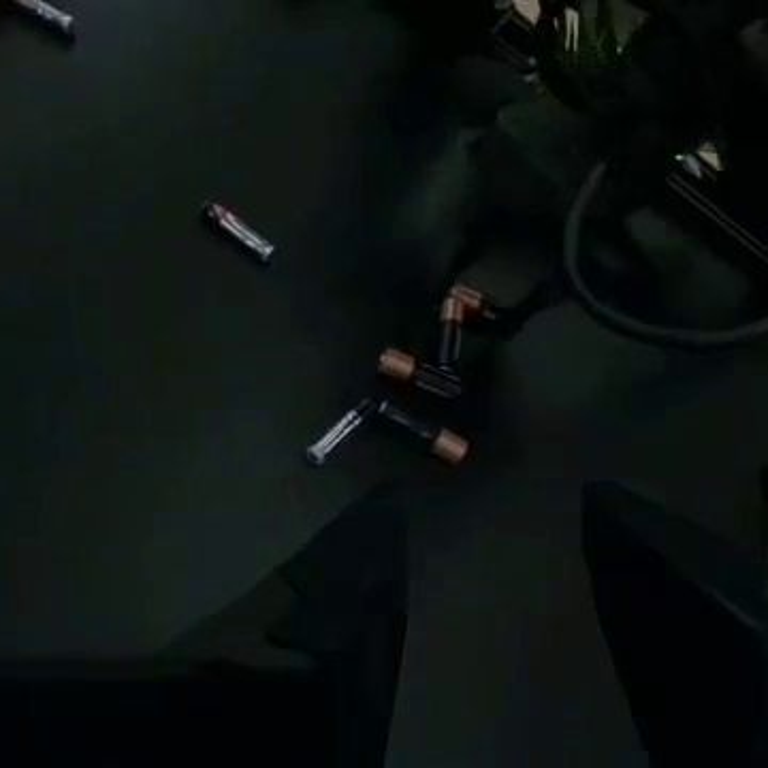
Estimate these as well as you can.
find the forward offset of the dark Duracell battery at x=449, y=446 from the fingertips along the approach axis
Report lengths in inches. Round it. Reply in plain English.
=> The axial distance from the jaws to the dark Duracell battery at x=449, y=446 is 9 inches.
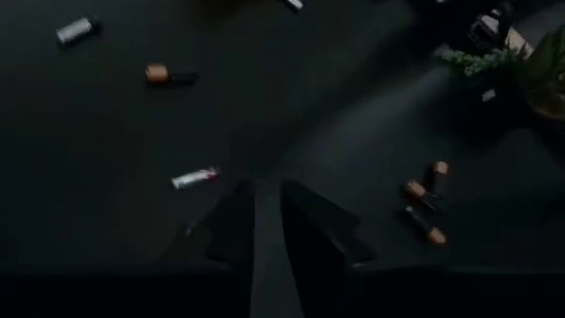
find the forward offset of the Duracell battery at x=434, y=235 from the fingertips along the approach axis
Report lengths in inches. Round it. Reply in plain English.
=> The axial distance from the jaws to the Duracell battery at x=434, y=235 is 8 inches.
